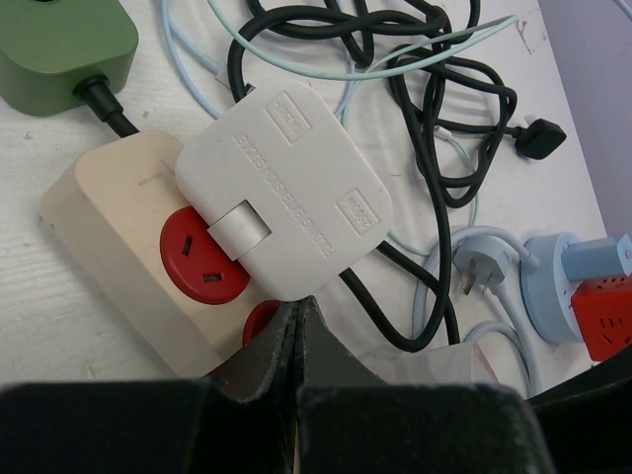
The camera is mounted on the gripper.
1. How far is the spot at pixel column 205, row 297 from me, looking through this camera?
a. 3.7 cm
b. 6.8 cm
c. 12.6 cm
c
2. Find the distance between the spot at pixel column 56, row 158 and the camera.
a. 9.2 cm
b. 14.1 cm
b
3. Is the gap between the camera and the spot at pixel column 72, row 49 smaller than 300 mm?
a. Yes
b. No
a
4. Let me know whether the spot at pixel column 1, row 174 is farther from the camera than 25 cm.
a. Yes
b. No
b
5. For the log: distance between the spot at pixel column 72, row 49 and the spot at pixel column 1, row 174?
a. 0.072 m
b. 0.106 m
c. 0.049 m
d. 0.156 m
c
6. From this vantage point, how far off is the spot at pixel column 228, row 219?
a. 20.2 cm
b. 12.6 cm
b
